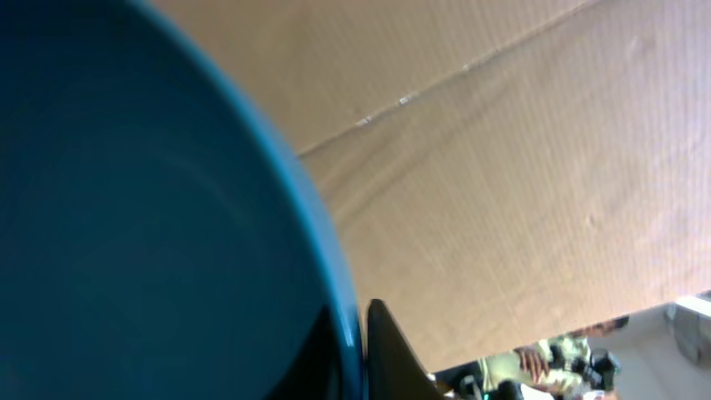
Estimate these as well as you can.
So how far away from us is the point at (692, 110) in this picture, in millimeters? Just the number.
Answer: 291
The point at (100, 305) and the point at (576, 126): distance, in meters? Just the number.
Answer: 0.342
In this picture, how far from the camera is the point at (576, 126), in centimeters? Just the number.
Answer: 29.7
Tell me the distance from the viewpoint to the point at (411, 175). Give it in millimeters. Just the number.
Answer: 325
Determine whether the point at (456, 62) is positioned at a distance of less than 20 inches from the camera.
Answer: yes
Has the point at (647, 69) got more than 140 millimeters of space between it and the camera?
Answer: yes
